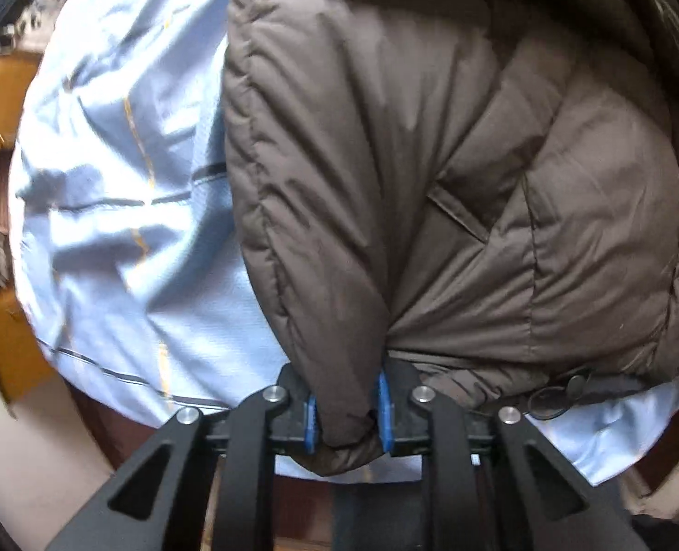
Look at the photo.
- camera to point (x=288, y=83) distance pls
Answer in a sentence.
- From the lens, point (x=288, y=83) is about 7.4 centimeters away.
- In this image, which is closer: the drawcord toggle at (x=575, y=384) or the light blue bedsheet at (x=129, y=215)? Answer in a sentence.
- In the depth comparison of the drawcord toggle at (x=575, y=384) and the light blue bedsheet at (x=129, y=215), the closer one is the drawcord toggle.
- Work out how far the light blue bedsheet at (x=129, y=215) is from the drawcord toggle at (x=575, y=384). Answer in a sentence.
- In the real scene, the light blue bedsheet at (x=129, y=215) and the drawcord toggle at (x=575, y=384) are separated by 26.4 centimeters, point to point.
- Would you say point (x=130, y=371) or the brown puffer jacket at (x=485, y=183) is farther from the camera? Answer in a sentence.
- Comparing the brown puffer jacket at (x=485, y=183) and point (x=130, y=371), the more distant object is point (x=130, y=371).
